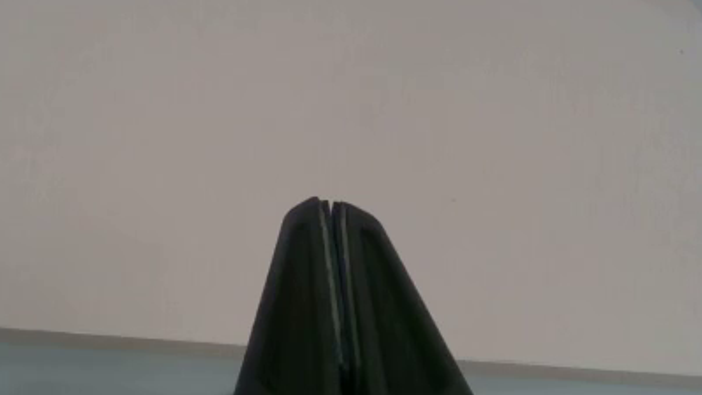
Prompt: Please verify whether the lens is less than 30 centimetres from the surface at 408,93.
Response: nope

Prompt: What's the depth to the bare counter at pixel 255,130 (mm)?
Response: 450 millimetres

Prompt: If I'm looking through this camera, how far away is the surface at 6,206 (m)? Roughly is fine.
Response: 0.36 metres

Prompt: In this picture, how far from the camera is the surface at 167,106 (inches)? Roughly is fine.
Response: 18 inches

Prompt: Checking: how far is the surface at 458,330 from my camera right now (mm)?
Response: 357 millimetres

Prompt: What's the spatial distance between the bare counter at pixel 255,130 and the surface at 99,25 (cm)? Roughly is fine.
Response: 20 centimetres

